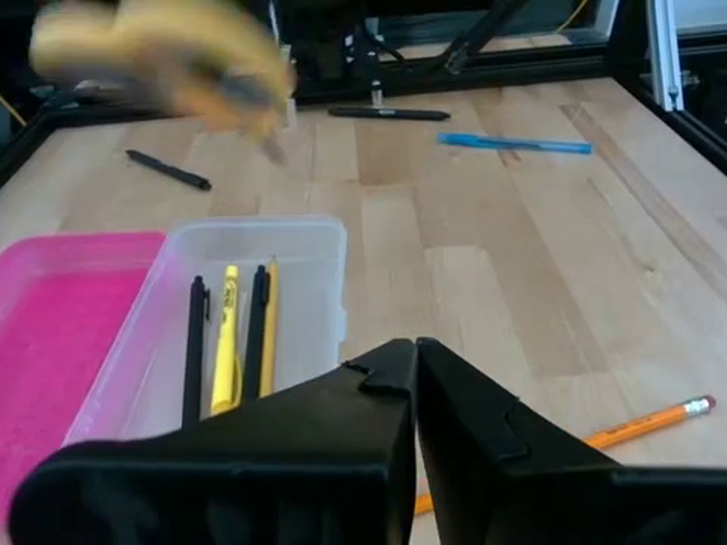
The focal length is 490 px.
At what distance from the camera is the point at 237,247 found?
37.8 cm

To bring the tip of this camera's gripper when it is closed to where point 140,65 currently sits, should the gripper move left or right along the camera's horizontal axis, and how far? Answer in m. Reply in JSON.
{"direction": "left", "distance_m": 0.077}

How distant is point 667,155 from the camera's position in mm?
469

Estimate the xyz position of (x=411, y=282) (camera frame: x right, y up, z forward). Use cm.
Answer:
(3.5, -0.7, 36.3)

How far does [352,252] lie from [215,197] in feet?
0.532

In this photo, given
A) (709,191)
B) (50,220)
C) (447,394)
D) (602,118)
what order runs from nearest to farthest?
(447,394) → (709,191) → (50,220) → (602,118)

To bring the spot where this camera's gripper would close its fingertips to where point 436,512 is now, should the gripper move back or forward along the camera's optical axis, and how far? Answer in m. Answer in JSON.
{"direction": "back", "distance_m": 0.026}

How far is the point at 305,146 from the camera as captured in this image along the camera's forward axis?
53.4cm

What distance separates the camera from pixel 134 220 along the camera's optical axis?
44.9cm

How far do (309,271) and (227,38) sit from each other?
0.236m

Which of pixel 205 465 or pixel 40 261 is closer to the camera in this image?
pixel 205 465

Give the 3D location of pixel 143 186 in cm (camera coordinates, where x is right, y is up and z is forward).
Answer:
(-22.3, 8.7, 49.2)

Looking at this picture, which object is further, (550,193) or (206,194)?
(206,194)

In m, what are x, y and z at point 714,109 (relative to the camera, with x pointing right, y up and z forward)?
(0.451, 0.210, 0.634)

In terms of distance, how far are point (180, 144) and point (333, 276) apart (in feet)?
1.006

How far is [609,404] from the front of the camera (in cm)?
27.6

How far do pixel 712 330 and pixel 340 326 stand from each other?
0.238 metres

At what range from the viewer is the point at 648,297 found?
336 millimetres

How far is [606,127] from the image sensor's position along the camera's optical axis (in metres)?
0.519

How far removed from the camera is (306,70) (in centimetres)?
61.5

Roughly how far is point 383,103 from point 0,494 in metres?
0.517

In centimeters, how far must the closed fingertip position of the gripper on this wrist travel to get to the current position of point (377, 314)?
23.2

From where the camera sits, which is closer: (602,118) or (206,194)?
(206,194)

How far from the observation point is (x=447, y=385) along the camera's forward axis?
8.1 cm

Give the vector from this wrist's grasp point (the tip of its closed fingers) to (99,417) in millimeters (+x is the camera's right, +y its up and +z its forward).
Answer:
(-147, -56, 143)

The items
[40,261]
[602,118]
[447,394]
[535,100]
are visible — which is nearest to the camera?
[447,394]
